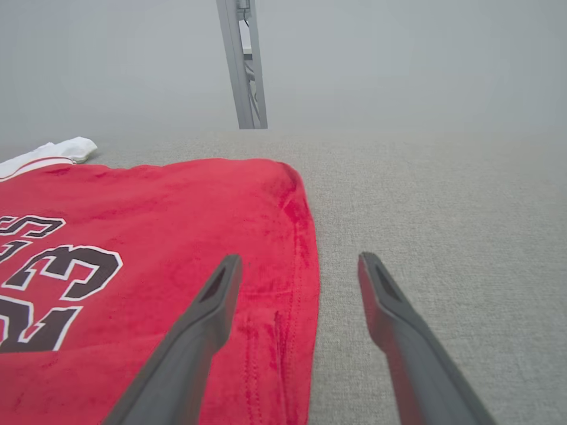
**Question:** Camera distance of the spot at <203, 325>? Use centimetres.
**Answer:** 7.1

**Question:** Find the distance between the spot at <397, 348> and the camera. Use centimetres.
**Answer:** 6.8

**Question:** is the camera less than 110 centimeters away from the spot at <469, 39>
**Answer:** yes

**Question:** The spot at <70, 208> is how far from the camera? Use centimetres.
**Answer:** 25.1

